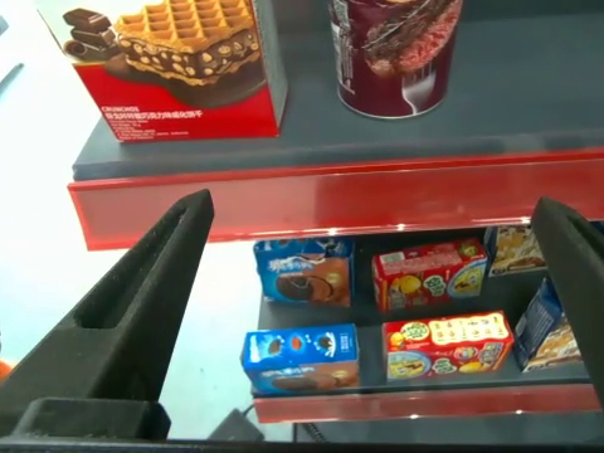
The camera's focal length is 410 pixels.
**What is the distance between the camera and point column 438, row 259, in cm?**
51.0 centimeters

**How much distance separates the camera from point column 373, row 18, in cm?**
18.1 centimeters

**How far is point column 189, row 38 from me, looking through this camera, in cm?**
18.2 centimeters

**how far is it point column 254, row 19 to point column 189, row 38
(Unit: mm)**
30 millimeters

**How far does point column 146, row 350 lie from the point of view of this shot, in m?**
0.089 meters

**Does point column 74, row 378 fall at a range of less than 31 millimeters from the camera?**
no

